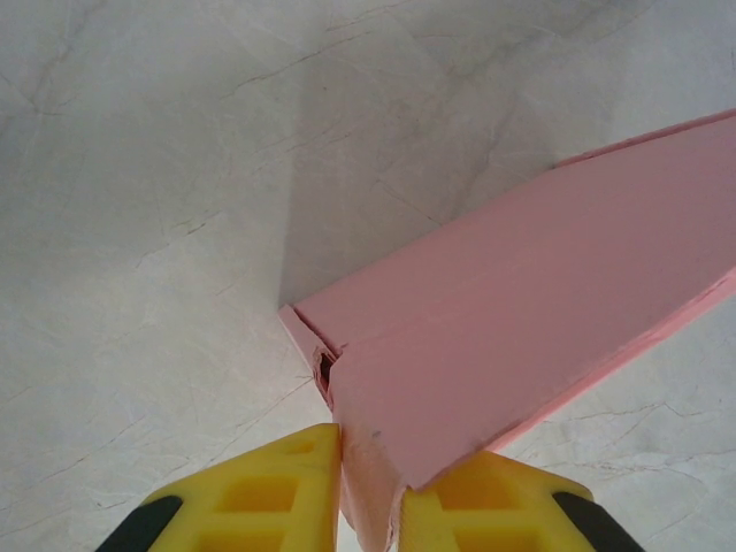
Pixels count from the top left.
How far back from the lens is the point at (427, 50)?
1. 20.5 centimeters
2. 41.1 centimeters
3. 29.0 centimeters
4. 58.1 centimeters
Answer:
1
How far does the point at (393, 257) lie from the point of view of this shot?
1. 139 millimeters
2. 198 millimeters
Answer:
2
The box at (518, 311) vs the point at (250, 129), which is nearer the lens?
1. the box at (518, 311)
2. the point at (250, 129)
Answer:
1
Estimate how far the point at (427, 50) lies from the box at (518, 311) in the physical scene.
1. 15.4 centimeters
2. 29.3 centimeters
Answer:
1
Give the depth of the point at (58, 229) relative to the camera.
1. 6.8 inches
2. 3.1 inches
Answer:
1
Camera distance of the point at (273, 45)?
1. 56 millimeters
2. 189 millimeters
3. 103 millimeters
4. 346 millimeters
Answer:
2
